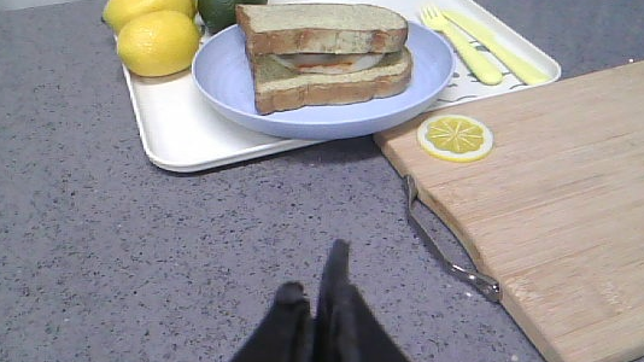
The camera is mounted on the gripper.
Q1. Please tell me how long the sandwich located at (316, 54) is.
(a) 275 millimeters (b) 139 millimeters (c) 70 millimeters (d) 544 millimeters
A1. (b) 139 millimeters

